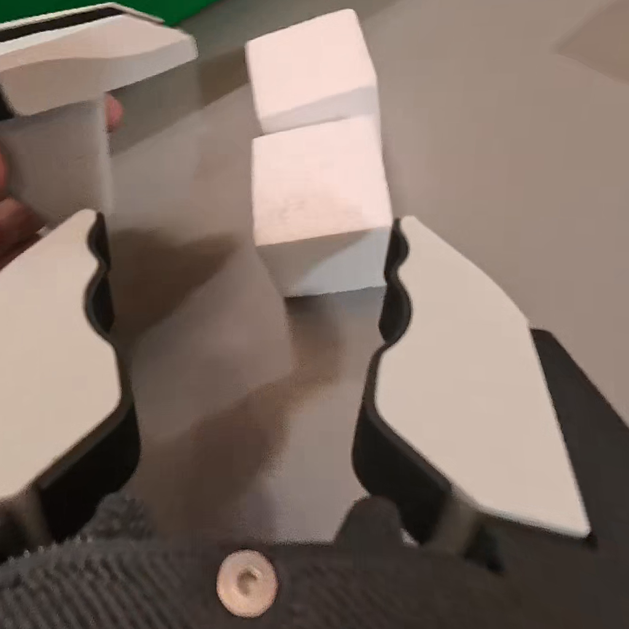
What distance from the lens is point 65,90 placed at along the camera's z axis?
0.117 meters

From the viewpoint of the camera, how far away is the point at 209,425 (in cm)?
20.0

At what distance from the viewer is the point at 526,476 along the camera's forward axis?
0.074 meters

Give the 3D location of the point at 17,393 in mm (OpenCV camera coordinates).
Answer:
(-45, 12, 72)

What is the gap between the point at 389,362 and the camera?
86 mm

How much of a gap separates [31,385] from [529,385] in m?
0.078

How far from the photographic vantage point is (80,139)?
131 millimetres

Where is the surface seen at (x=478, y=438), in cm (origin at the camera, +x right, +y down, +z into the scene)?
(2.2, 1.6, 7.7)

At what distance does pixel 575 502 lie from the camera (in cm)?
7.2

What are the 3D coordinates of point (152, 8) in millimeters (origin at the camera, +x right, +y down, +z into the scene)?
(-102, -192, 273)

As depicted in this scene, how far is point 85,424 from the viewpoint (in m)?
0.070

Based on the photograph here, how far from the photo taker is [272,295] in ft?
0.706

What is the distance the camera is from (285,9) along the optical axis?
280 mm
